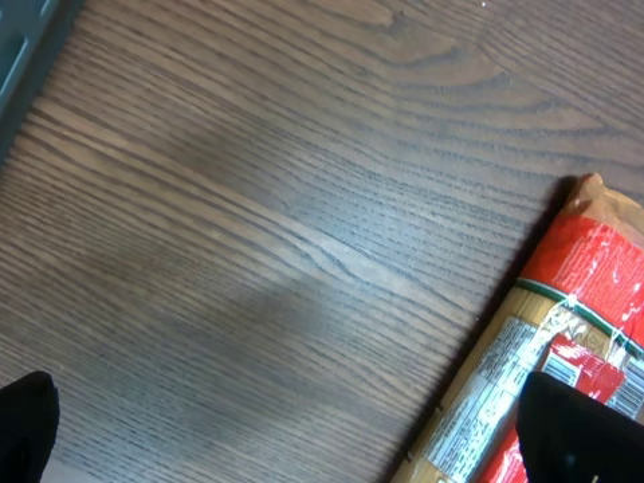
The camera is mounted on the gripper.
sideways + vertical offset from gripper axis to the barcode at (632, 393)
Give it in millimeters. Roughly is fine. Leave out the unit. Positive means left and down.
-170, 85
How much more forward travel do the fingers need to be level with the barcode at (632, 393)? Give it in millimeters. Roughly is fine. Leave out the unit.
84
